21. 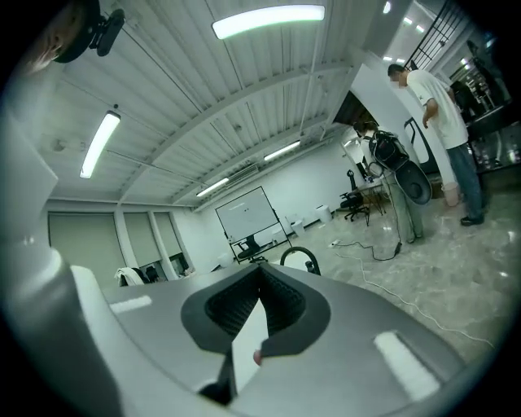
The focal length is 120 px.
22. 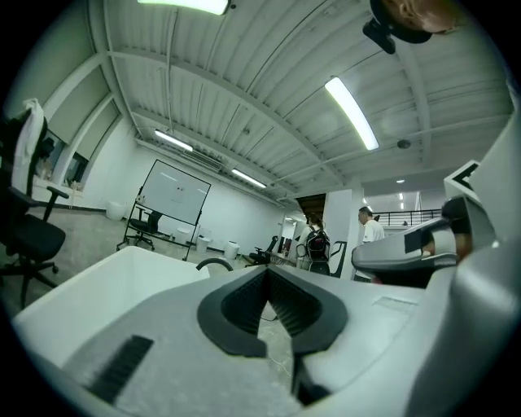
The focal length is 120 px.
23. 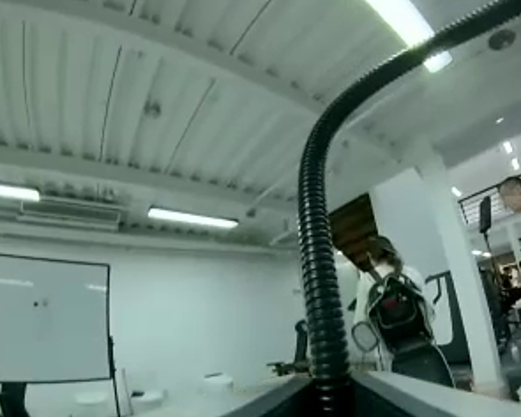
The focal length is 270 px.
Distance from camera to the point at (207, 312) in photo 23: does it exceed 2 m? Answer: Yes
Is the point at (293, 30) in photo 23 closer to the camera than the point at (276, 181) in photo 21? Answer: Yes
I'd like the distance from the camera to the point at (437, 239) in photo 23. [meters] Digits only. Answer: 2.68
